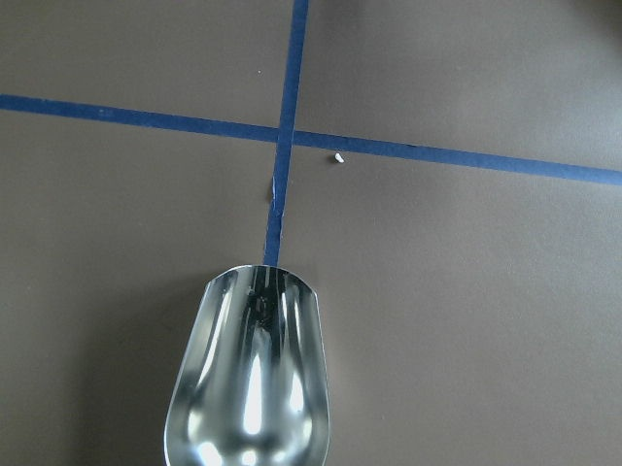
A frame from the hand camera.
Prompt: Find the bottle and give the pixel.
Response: no bottle visible

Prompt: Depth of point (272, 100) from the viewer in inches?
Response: 12.0 in

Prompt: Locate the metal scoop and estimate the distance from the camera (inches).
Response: (249, 378), 10.8 in

